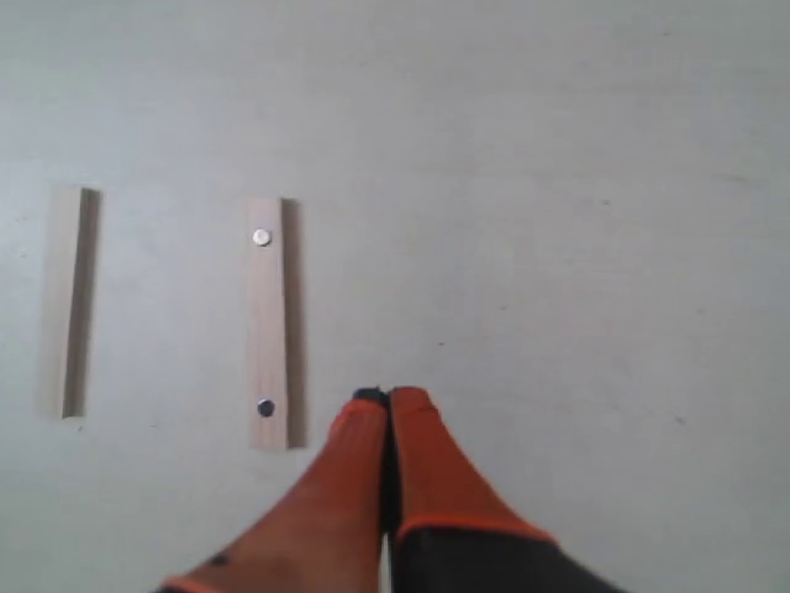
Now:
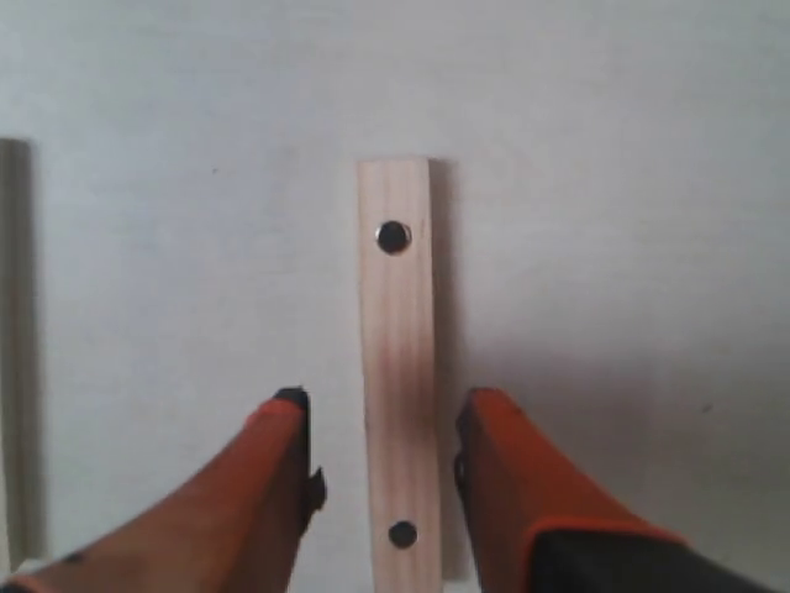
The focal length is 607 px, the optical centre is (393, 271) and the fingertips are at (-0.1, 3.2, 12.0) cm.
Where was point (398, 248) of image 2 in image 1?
[263, 245]
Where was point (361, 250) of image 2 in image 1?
[244, 245]
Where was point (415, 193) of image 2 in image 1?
[273, 215]
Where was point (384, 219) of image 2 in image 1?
[257, 229]
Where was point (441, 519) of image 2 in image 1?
[287, 405]
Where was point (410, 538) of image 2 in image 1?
[270, 411]
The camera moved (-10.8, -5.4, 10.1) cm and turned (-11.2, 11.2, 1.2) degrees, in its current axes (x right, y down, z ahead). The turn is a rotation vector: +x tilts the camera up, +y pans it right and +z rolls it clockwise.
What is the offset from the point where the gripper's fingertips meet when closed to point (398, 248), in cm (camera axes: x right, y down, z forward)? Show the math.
Match in image 1: (263, 245)
Lens distortion: small
Corrected for the turn = (263, 245) rotated by (11.2, -11.2, -1.2) degrees = (124, 122)
Parallax in x = 124 - 398 = -274 px
Pixels from centre = 124 - 393 = -269 px
Depth = (focal length * move right - pixels from centre * move ahead) / parallax = (607 * (-10.8) - (-269) * 10.1) / (-274) = (-6555.6 - (-2716.9)) / (-274) = -3838.7 / (-274) = 14.0 cm
Right of the camera = (x - centre x) * depth / focal length = (398 - 393) * 14.0 / 607 = 0.1 cm
Down from the camera = (y - centre y) * depth / focal length = (248 - 271) * 14.0 / 607 = -0.5 cm
Offset = (right, down, depth) - fingertips = (0.1, -0.5, 14.0) - (-0.1, 3.2, 12.0) = (0.2, -3.7, 2.0) cm
If I closed now, would that point be between the fingertips? no
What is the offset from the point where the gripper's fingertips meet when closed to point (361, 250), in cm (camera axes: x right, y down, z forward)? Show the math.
Match in image 1: (244, 245)
Lens distortion: small
Corrected for the turn = (244, 245) rotated by (11.2, -11.2, -1.2) degrees = (101, 122)
Parallax in x = 101 - 361 = -260 px
Pixels from centre = 101 - 393 = -292 px
Depth = (focal length * move right - pixels from centre * move ahead) / parallax = (607 * (-10.8) - (-292) * 10.1) / (-260) = (-6555.6 - (-2949.2)) / (-260) = -3606.4 / (-260) = 13.9 cm
Right of the camera = (x - centre x) * depth / focal length = (361 - 393) * 13.9 / 607 = -0.7 cm
Down from the camera = (y - centre y) * depth / focal length = (250 - 271) * 13.9 / 607 = -0.5 cm
Offset = (right, down, depth) - fingertips = (-0.7, -0.5, 13.9) - (-0.1, 3.2, 12.0) = (-0.6, -3.7, 1.9) cm
If I closed now, would that point be between the fingertips? no
